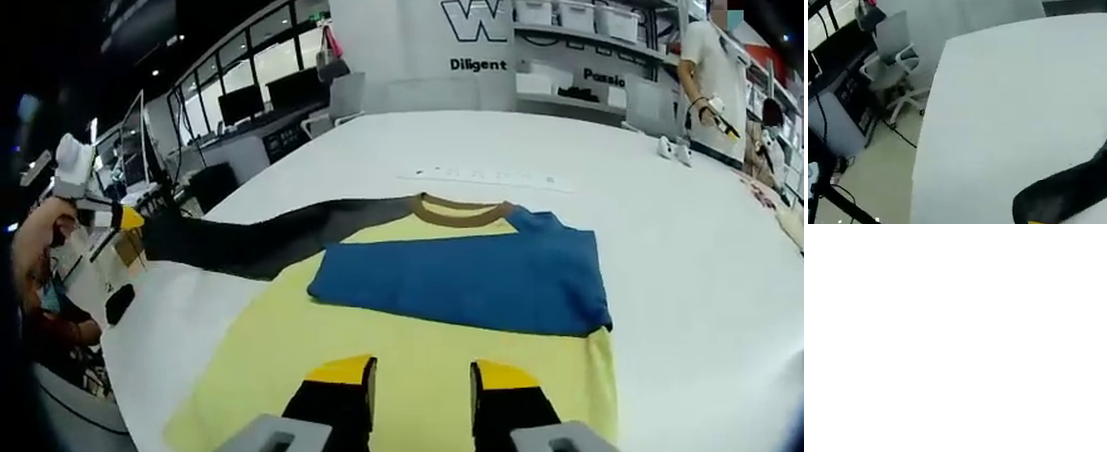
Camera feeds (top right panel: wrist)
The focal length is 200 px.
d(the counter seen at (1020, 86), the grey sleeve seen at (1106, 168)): 28cm
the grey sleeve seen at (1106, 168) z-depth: 20cm
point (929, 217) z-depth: 27cm
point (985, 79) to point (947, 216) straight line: 36cm
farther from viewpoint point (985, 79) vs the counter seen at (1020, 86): point (985, 79)
